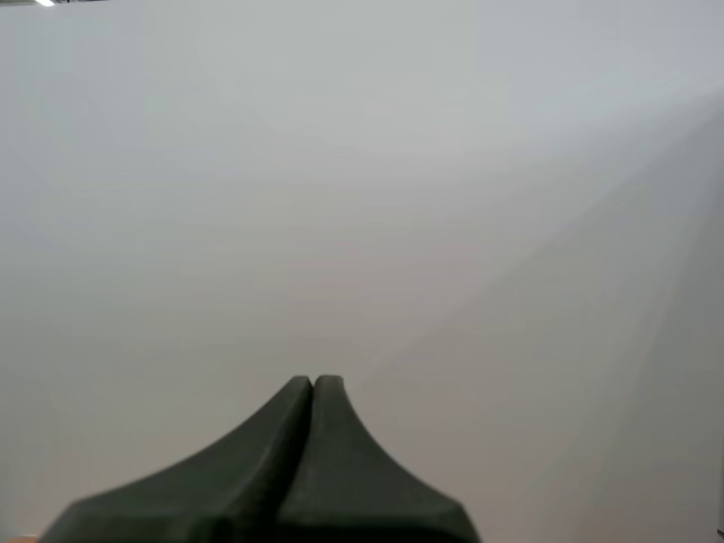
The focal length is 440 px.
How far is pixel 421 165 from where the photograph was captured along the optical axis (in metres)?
0.566

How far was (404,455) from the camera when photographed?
63.4cm

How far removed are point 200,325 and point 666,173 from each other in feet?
2.134

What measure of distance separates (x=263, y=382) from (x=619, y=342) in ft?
1.619

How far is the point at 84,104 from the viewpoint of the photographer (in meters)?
0.584

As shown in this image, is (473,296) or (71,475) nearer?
(473,296)

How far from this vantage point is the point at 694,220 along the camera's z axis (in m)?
0.555

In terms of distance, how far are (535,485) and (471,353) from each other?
22.0 cm

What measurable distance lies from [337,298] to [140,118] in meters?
0.355

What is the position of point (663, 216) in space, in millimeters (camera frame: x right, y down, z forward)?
(381, -75, 557)

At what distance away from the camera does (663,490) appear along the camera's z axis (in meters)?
0.609

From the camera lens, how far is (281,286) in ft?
1.986

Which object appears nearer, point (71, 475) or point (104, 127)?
point (104, 127)

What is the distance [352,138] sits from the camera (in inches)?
22.30

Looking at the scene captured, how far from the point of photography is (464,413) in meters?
0.616

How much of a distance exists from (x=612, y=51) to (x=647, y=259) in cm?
26.4

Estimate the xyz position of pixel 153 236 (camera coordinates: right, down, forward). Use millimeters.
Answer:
(-294, -53, 607)

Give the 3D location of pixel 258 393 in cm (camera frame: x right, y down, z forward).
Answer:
(-15.5, 17.1, 63.7)

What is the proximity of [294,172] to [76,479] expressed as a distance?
596 mm

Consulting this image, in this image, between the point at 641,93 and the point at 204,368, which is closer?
the point at 641,93

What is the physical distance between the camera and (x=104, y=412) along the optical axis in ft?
2.181
